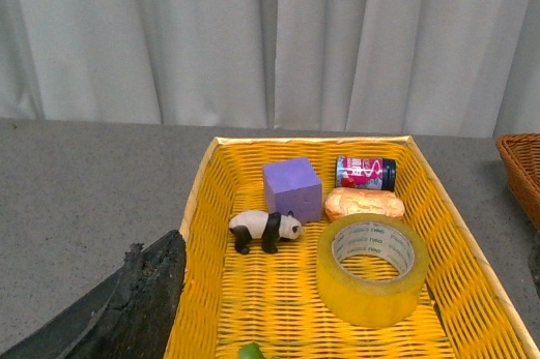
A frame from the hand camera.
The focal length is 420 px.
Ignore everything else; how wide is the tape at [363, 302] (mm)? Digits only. 103
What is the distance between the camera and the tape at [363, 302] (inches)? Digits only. 14.7
